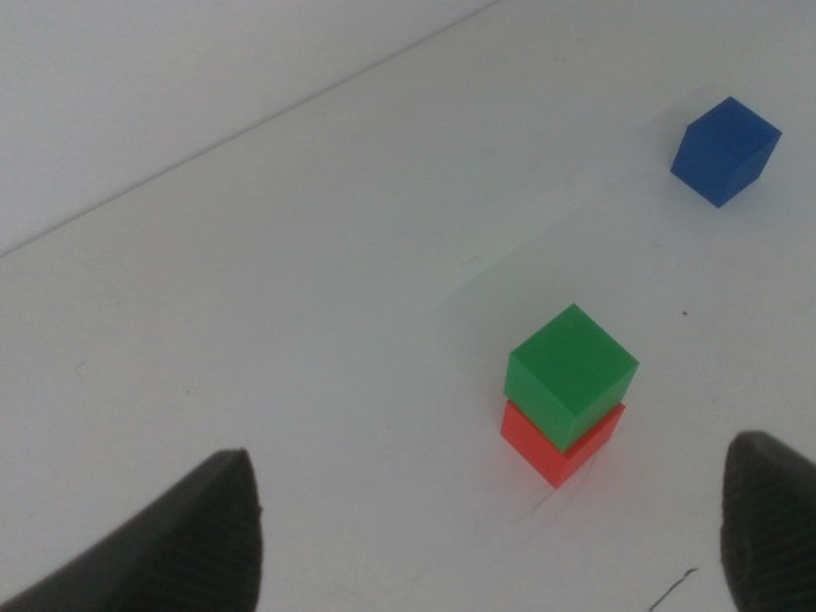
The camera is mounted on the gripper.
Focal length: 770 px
### If a cursor that belongs on the green cube at <572, 368> sat on the blue cube at <728, 145> instead, which way would it be off, left or right? Return JSON.
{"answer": "right"}

### Which way would you flick the green cube at <572, 368>, left or right from the camera's view, to widen its gap to the blue cube at <728, 145>? Return JSON.
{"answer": "left"}

